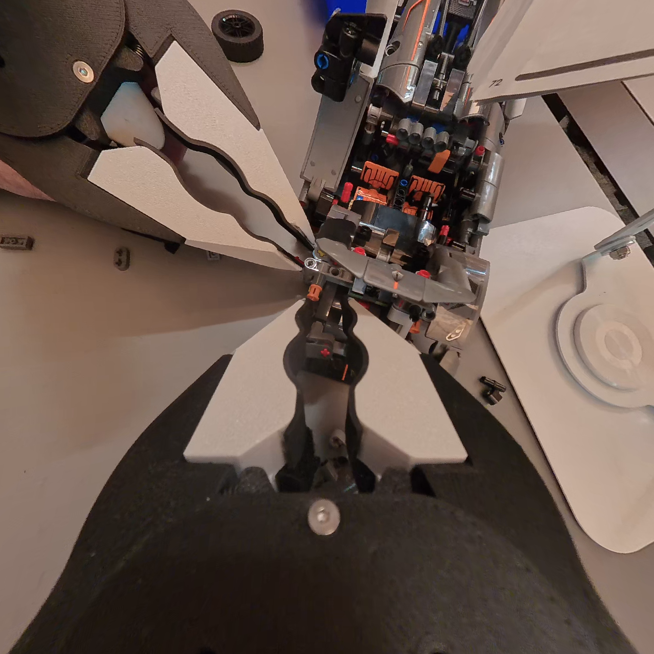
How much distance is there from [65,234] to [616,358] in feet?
1.270

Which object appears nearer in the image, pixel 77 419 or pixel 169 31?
pixel 169 31

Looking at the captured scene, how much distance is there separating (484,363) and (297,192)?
7.42 inches

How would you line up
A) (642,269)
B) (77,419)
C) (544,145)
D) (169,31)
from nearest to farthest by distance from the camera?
(169,31) < (77,419) < (642,269) < (544,145)

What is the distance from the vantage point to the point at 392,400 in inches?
3.06

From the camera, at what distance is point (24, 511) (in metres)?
0.140

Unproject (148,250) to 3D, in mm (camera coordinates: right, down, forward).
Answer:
(-122, -52, 187)

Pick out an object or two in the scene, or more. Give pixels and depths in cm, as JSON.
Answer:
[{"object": "loose black wheel", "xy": [237, 33], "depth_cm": 23.7}, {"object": "dark grey lego sub-assembly", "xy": [327, 348], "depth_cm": 14.4}, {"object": "small black connector", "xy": [492, 389], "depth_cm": 18.2}]

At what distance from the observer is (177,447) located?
6.5 centimetres

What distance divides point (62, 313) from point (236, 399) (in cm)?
16.8

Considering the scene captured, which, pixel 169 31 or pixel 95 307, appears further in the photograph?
pixel 95 307

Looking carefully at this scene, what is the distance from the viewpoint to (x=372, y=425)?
70 millimetres

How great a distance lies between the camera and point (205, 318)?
179mm

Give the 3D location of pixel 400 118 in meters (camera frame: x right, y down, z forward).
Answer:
(0.045, -0.129, 0.170)

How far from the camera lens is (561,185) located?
247 millimetres

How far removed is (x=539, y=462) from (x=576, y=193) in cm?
23.5

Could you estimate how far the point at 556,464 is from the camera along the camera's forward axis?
17.5 cm

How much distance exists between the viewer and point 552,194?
0.243 meters
